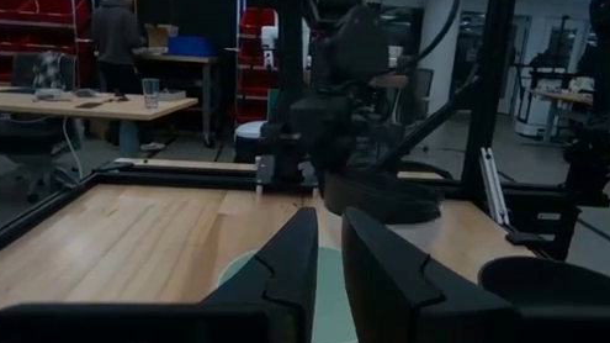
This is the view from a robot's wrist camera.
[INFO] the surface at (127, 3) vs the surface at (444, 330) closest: surface at (444, 330)
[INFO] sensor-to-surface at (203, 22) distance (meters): 4.6
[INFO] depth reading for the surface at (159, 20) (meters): 4.6
